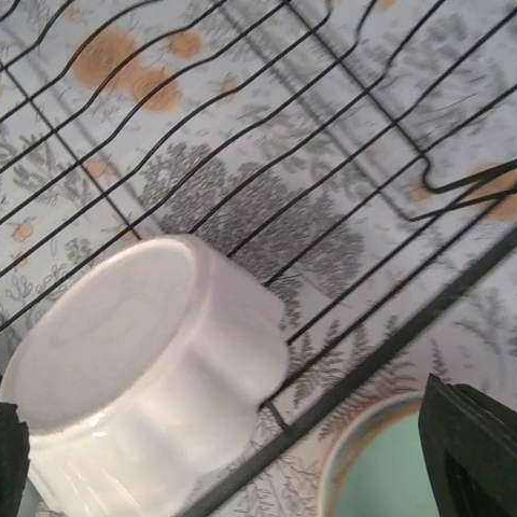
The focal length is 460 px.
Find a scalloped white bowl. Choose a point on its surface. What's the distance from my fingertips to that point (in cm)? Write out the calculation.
Where the fingertips would meet: pixel (222, 427), depth: about 9.5 cm
Scalloped white bowl: pixel (149, 363), depth: about 16.3 cm
Ahead = object depth - fingertip depth = 16.3 - 9.5 = 6.8 cm
Right of the fingertips: about -2.4 cm
Down from the fingertips: about 0.2 cm
Distance = sqrt(ahead^2 + right^2 + down^2) = sqrt(6.8^2 + (-2.4)^2 + 0.2^2) = 7.2 cm
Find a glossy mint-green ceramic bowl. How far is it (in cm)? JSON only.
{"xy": [374, 485], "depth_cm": 25.2}
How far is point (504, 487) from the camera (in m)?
0.070
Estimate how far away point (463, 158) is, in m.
0.310
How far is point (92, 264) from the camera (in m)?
0.301
